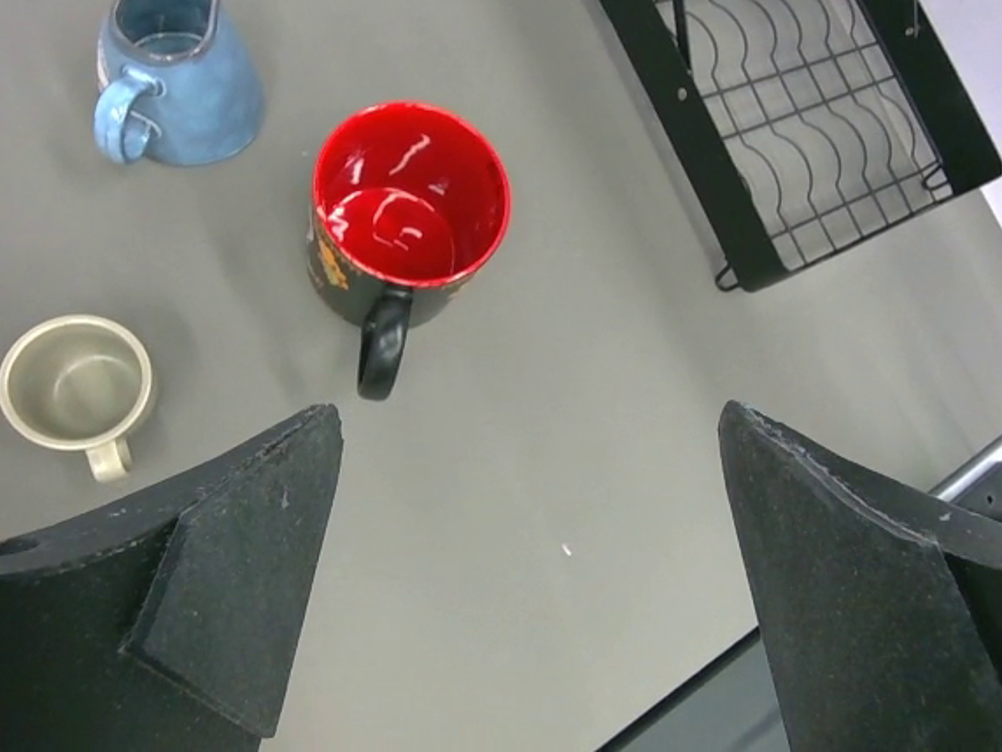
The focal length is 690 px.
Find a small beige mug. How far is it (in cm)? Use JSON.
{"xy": [77, 391], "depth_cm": 38.2}
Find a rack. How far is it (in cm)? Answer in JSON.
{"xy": [801, 81], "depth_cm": 62.2}
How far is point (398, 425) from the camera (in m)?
0.436
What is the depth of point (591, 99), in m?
0.544
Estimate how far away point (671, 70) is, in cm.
51.1
